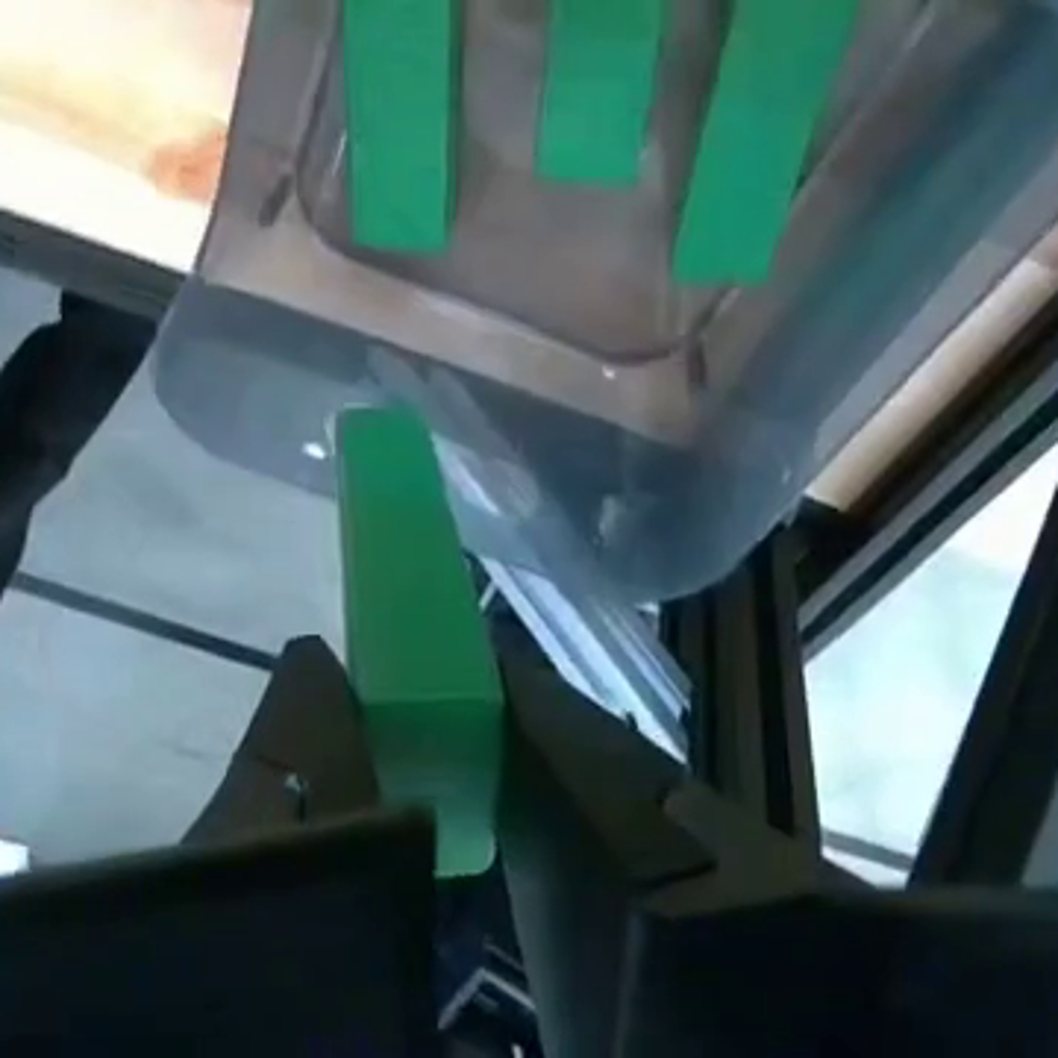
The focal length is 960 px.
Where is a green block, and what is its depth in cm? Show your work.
Pixel: (421, 659)
Edges: (348, 659), (482, 623)
Span in pixels = sqrt((482 - 348)^2 + (659 - 623)^2) = 139 px
Physical span ≈ 1.6 cm
Distance = focal length * physical span / span in pixels = 960 * 1.6 / 139 = 11.1 cm
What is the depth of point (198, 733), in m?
2.159
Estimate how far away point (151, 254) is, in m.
0.287
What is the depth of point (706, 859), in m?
0.067
